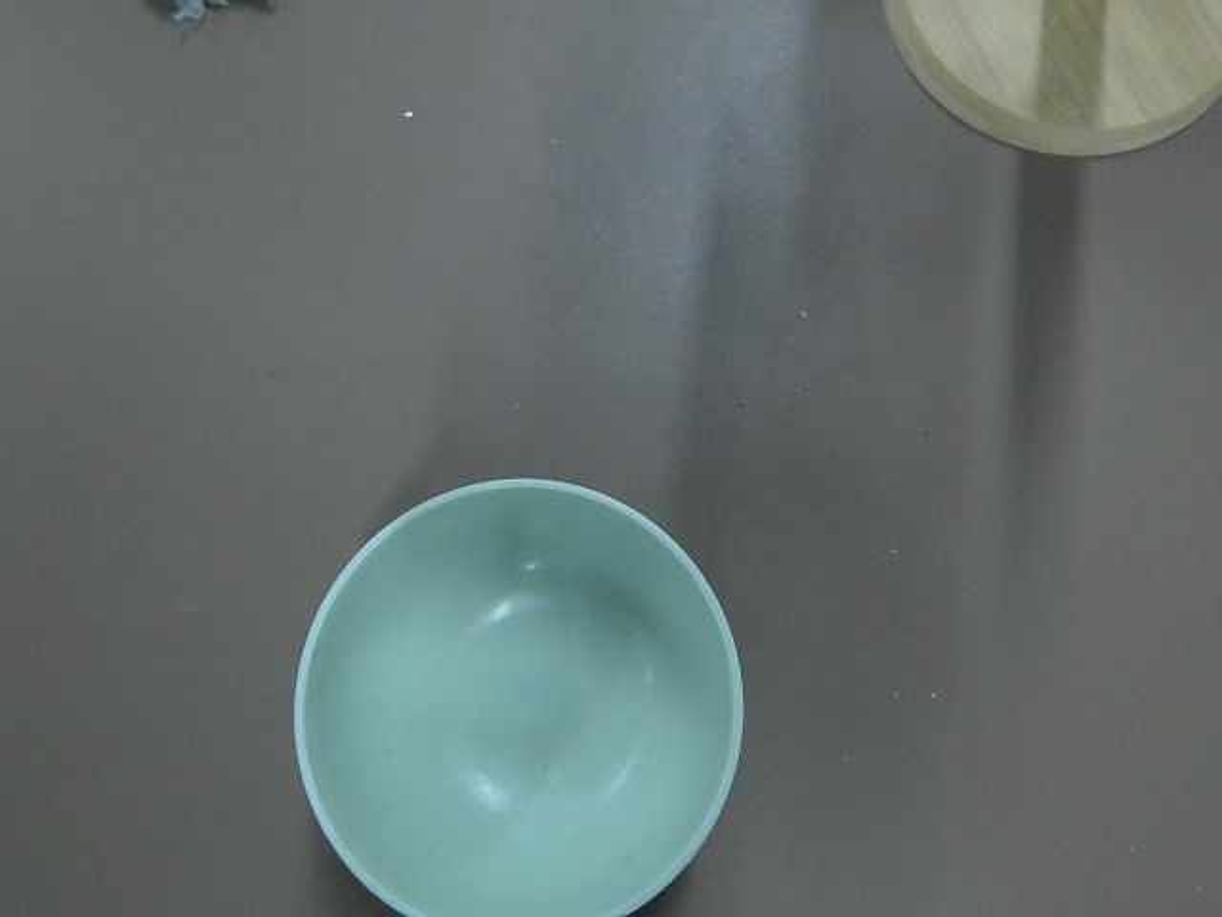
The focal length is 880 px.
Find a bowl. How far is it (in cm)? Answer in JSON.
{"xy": [520, 705], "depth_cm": 31.5}
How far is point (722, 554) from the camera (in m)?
0.328
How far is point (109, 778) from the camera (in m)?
0.318
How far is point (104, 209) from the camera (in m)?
0.363
